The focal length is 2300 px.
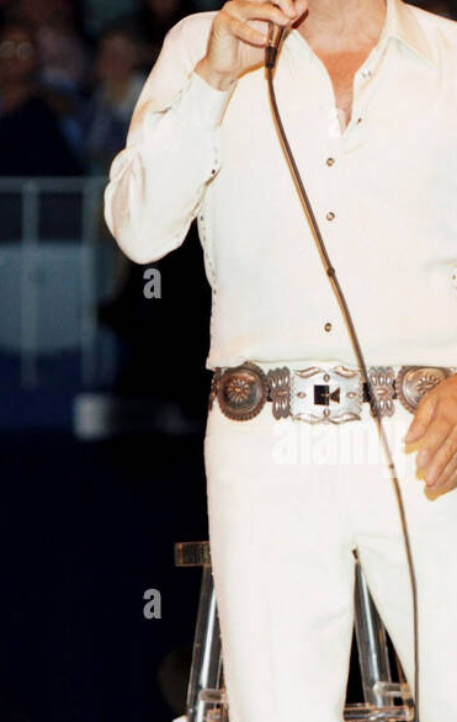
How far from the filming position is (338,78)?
339cm

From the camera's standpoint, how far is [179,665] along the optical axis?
5.61 meters

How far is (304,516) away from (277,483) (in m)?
0.06

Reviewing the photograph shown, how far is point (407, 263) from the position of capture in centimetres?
328

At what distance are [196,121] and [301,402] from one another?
16.6 inches

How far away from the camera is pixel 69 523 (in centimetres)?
913

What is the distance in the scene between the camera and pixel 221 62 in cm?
306

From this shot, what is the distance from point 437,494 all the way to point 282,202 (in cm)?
49

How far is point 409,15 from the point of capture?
343 cm

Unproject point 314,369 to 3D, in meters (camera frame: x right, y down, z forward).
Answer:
(0.12, 0.01, 3.24)

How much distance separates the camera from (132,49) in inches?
402

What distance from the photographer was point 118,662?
29.1ft

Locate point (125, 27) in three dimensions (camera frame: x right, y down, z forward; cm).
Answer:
(-46, -150, 1053)

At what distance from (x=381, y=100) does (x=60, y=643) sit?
19.2 ft

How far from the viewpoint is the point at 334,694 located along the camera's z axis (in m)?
3.19

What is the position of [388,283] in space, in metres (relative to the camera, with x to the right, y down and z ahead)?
(0.23, -0.11, 3.26)

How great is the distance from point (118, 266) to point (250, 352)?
573 centimetres

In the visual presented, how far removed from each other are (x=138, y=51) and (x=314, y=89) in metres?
7.01
